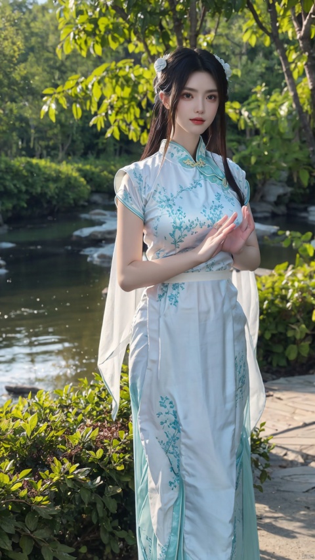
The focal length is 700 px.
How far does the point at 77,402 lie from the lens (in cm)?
308

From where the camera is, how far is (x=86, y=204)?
23.4 metres

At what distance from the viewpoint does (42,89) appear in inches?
1043

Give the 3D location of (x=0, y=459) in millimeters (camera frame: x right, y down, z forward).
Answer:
(-545, 622, 2428)

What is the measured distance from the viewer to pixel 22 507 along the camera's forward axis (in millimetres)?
2219

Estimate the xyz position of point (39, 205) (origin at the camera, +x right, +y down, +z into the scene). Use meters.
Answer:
(-3.62, -2.26, 21.36)

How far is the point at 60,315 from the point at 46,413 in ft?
20.9

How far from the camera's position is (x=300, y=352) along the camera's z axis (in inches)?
216

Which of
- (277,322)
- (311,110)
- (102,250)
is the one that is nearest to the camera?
(311,110)

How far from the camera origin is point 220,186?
220cm

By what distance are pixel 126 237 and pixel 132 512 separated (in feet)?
3.79

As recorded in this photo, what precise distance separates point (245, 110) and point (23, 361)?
3.69 metres

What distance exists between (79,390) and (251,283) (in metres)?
1.14

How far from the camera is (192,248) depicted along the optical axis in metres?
2.12

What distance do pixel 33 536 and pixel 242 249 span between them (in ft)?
3.61

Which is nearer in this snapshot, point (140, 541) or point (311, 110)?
point (140, 541)

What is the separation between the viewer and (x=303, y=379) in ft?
17.1

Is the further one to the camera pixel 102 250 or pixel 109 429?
pixel 102 250

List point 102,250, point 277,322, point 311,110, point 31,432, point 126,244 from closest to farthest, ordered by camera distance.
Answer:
point 126,244
point 31,432
point 311,110
point 277,322
point 102,250

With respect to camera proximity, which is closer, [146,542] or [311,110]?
[146,542]

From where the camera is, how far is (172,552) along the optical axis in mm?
2045

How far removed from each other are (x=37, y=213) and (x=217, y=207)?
1938cm

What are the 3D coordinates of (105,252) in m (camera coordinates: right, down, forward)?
(-1.03, -0.55, 13.84)
